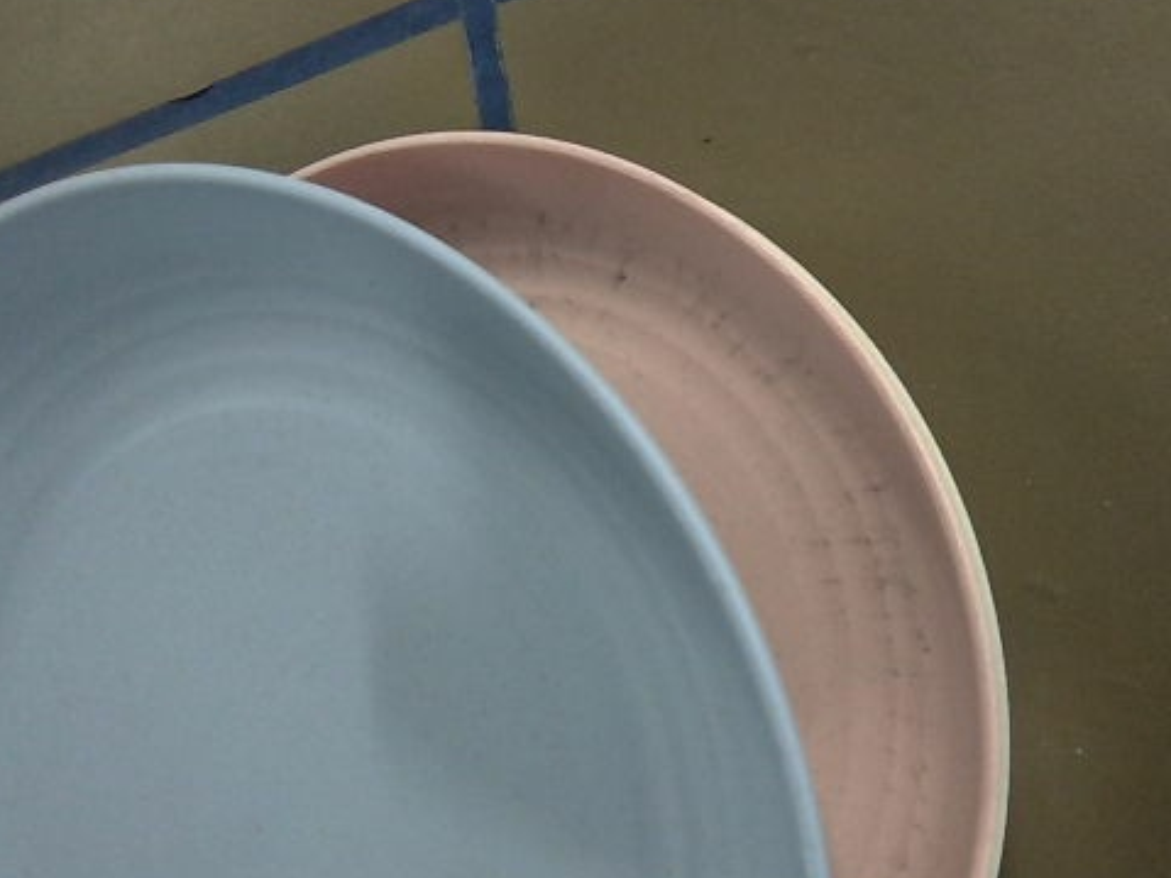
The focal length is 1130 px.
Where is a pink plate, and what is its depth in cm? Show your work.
Position in the image: (795, 434)
Edge pixels: (491, 135), (1003, 812)
Size in the image = sqrt((1003 - 491)**2 + (812 - 135)**2) = 849 px
Actual size ~ 16.6 cm
Distance from the camera = focal length * actual size / size in the image = 1130 * 16.6 / 849 = 22.1 cm
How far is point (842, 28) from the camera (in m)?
0.250
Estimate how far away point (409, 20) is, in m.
0.296
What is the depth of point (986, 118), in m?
0.237
